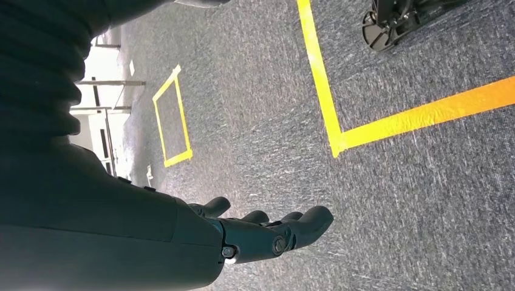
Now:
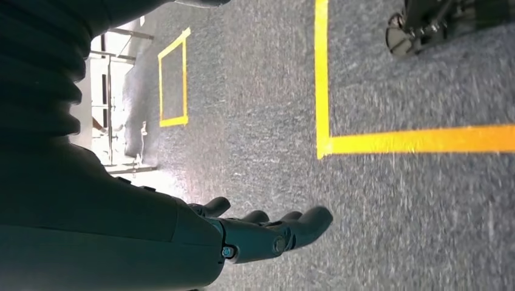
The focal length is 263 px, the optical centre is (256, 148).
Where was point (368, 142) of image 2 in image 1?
[383, 127]
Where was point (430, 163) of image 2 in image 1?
[455, 131]
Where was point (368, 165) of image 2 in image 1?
[389, 150]
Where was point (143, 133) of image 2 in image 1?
[149, 177]
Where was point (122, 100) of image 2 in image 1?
[124, 150]
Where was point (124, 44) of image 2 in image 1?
[118, 95]
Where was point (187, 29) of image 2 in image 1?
[177, 66]
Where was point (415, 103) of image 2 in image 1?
[423, 75]
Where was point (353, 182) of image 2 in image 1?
[377, 171]
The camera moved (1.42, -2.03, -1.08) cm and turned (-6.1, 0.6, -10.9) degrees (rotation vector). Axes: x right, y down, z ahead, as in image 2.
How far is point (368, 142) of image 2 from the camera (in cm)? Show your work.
Match in image 1: (383, 127)
Lens distortion: small
Corrected for the turn = (383, 127) rotated by (6.1, -0.6, 10.9) degrees = (385, 123)
Disparity in y = 123 - 142 = -19 px
Pixels from centre = 123 - 148 = -25 px
Depth = (focal length · move down - pixels from centre · move ahead) / disparity = (263 · (-2.03) - (-25) · (-1.08)) / (-19) = (-533.89 - 27) / (-19) = -560.89 / (-19) = 29.5 cm
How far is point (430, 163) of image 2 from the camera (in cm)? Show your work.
Match in image 1: (455, 131)
Lens distortion: small
Corrected for the turn = (455, 131) rotated by (6.1, -0.6, 10.9) degrees = (454, 141)
Disparity in x = 454 - 430 = 24 px
Pixels from centre = 454 - 256 = 198 px
Depth = (focal length · move right - pixels from centre · move ahead) / disparity = (263 · 1.42 - 198 · (-1.08)) / 24 = (373.46 - (-213.84)) / 24 = 587.3 / 24 = 24.5 cm
